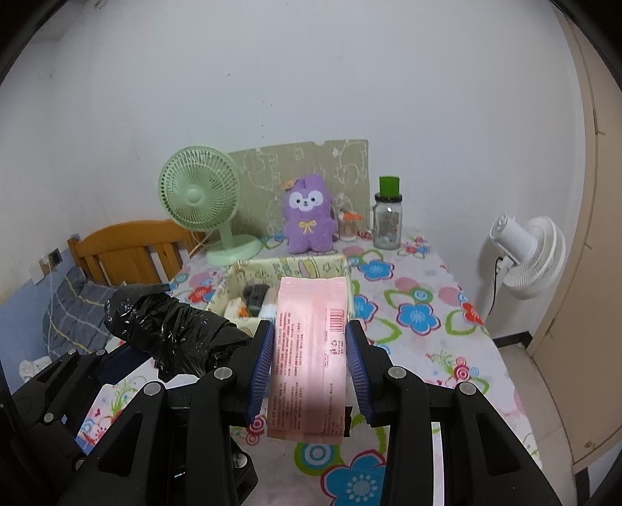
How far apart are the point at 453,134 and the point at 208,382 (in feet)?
2.66

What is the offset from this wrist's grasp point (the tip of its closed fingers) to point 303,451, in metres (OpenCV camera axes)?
(-0.007, 0.173, 0.085)

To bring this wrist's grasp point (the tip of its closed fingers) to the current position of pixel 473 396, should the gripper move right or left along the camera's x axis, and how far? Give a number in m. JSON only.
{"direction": "right", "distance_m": 0.054}

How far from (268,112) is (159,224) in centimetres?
54.2

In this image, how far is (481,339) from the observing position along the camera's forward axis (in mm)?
311

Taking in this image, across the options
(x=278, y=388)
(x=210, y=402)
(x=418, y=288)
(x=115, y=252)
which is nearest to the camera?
(x=210, y=402)

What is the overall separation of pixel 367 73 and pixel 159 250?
0.94m

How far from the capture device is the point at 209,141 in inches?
24.76

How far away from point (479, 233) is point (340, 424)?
870 millimetres

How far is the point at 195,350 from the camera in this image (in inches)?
4.57

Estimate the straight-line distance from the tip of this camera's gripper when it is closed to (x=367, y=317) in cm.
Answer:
29.4

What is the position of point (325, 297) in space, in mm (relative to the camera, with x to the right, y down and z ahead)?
(9, 17, 132)

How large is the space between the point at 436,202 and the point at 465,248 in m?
0.22

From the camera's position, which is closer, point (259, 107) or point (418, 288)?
point (418, 288)

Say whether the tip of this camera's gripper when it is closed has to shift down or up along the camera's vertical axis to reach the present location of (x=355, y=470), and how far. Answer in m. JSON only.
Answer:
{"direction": "down", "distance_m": 0.183}

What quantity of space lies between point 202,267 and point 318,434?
61.3cm

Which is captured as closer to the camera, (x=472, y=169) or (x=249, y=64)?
(x=249, y=64)

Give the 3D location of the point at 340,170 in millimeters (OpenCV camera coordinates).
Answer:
(91, -282, 658)

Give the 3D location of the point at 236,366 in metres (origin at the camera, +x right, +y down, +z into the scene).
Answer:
(-0.027, 0.037, 0.082)

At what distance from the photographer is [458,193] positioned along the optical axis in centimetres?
64.4

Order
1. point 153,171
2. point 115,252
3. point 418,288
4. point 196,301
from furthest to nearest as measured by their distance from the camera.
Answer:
1. point 115,252
2. point 153,171
3. point 196,301
4. point 418,288

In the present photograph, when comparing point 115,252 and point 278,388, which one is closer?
point 278,388

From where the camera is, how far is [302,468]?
0.19 metres

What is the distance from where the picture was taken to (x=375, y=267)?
541 mm

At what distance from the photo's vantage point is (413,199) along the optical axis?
0.68 metres

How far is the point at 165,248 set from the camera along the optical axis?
800 millimetres

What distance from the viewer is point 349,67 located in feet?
1.62
